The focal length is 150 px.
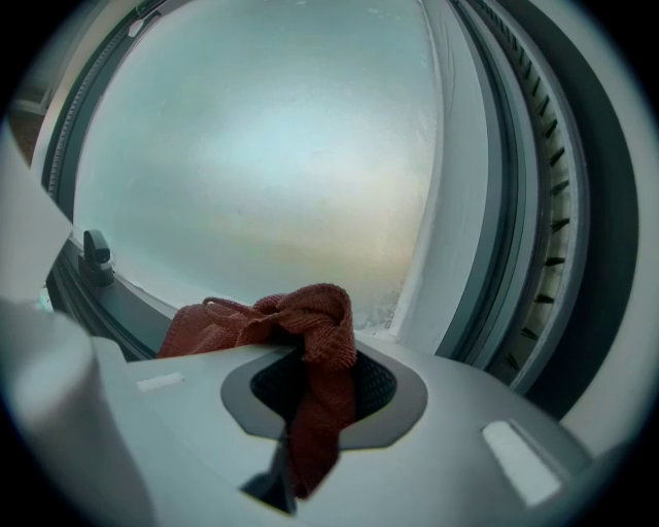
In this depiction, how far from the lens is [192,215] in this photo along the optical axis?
0.098m

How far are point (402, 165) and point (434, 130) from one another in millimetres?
46

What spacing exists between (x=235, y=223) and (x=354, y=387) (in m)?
0.131

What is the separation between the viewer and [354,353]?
72 mm

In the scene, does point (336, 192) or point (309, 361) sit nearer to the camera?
point (309, 361)

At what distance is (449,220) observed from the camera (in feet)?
0.273

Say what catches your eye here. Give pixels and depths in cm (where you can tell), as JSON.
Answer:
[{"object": "dark red cloth", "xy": [308, 330], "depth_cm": 7.6}, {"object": "frosted pane", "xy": [257, 154], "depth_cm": 9.2}, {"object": "black window handle", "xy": [95, 255]}]

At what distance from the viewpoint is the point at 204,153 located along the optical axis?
8.9 cm

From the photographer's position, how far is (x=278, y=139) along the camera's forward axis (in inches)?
3.58

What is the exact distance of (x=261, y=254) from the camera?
0.105 m

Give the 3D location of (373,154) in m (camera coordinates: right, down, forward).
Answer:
(0.031, -0.072, 0.094)

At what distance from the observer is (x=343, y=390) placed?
0.233ft

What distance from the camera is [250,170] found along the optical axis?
9.4 cm

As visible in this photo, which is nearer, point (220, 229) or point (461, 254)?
point (461, 254)

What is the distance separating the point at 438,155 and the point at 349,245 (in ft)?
0.316

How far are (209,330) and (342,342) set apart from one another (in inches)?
3.30

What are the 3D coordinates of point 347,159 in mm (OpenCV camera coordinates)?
(12, -67, 95)
